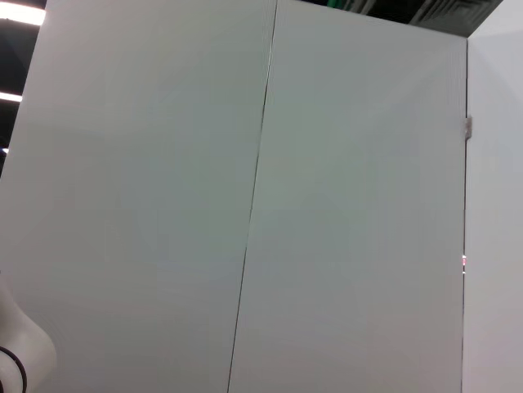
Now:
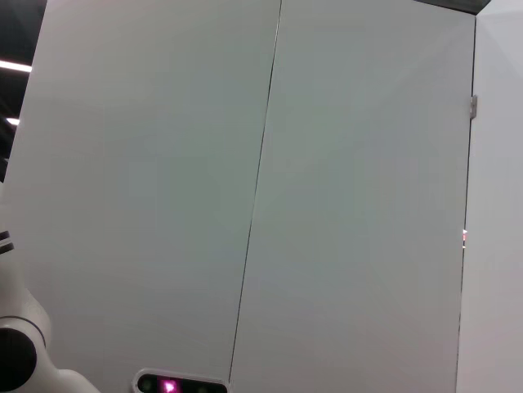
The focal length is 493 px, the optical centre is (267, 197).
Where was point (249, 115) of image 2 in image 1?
[244, 138]
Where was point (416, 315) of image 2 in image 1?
[417, 339]
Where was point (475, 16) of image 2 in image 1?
[466, 39]
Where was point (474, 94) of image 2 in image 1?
[468, 115]
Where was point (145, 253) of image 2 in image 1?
[137, 278]
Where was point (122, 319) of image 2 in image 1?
[114, 348]
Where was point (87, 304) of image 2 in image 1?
[77, 333]
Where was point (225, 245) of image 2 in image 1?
[221, 269]
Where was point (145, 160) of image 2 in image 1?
[138, 183]
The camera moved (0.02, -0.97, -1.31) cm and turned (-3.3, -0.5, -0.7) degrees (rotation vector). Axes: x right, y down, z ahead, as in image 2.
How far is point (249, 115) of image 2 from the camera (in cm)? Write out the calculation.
Match in image 1: (244, 138)
Lens distortion: small
With the camera's turn undone = (244, 138) rotated by (3.3, 0.5, 0.7) degrees = (249, 109)
Shift in y = 109 - 115 = -6 px, too small to triangulate
Depth: about 88.1 cm
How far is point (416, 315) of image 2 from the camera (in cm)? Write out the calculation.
Match in image 1: (417, 339)
Lens distortion: small
With the camera's turn undone = (417, 339) rotated by (3.3, 0.5, 0.7) degrees = (418, 311)
Shift in y = 311 - 315 = -4 px, too small to triangulate
Depth: about 86.3 cm
